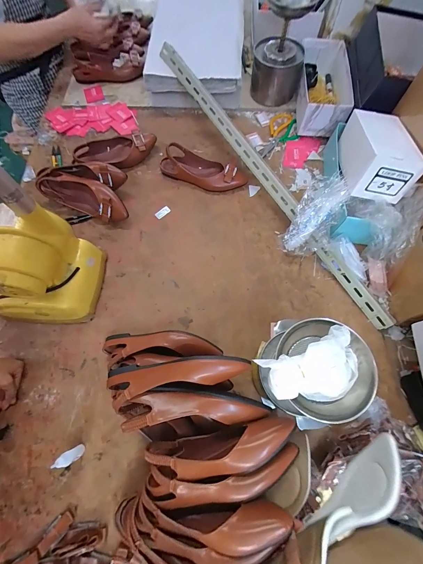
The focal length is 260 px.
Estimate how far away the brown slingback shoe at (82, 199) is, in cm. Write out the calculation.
Opposite edges: (36, 179), (126, 219)
True span parallel to the image plane ≈ 25.3 cm
Apparent span = √((126 - 36)² + (219 - 179)²) = 98 px
Distance = focal length × true span / apparent span = 260 × 25.3 / 98 = 67.1 cm
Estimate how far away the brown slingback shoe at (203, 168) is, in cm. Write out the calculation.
Opposite edges: (164, 157), (242, 186)
True span parallel to the image plane ≈ 22.5 cm
Apparent span = √((242 - 164)² + (186 - 157)²) = 83 px
Distance = focal length × true span / apparent span = 260 × 22.5 / 83 = 70.5 cm
